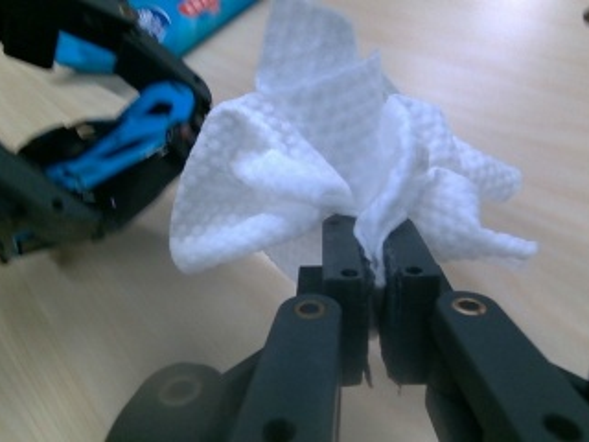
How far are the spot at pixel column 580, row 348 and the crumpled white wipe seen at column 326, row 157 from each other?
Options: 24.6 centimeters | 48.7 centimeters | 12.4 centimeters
12.4 centimeters
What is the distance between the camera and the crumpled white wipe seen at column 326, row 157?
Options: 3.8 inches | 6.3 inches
3.8 inches
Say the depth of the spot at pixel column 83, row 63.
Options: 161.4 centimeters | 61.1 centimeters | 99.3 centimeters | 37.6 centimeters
37.6 centimeters
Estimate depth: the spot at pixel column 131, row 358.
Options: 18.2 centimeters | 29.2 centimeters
18.2 centimeters
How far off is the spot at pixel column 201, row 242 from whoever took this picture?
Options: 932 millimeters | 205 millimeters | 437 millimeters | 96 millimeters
96 millimeters
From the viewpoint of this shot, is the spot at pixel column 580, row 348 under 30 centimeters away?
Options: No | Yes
Yes
